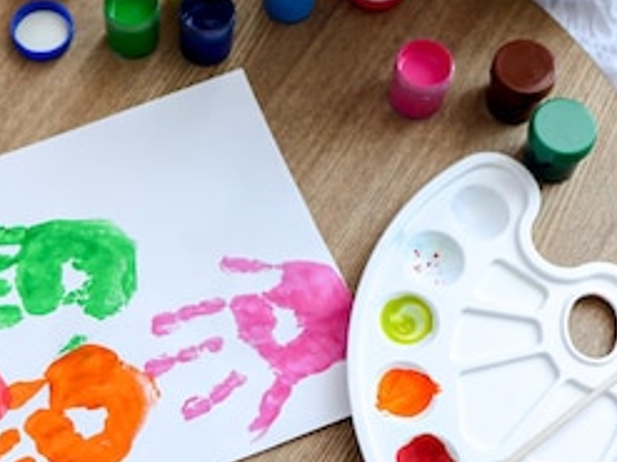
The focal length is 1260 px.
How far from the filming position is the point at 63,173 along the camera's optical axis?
3.02ft

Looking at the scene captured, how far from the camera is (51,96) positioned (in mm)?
947

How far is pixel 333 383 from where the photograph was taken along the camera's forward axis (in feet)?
2.89

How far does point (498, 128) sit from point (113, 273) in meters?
0.31

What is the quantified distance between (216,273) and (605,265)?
0.27 m

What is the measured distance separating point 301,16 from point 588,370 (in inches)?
13.4

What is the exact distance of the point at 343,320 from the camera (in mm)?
900

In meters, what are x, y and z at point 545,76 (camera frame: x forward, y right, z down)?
(0.95, 0.17, -0.11)

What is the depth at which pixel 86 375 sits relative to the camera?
2.84 ft

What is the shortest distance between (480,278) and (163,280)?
0.22 metres

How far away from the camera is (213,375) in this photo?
34.4 inches

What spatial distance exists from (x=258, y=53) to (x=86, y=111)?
0.14 meters

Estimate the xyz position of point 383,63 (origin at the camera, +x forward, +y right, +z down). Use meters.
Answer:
(0.99, 0.06, -0.13)

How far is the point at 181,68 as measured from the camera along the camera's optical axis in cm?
97

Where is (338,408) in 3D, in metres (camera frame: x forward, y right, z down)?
(0.87, 0.02, 0.12)

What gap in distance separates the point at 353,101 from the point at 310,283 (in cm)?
15

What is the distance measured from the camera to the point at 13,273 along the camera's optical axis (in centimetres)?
89

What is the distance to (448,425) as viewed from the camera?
0.87 metres
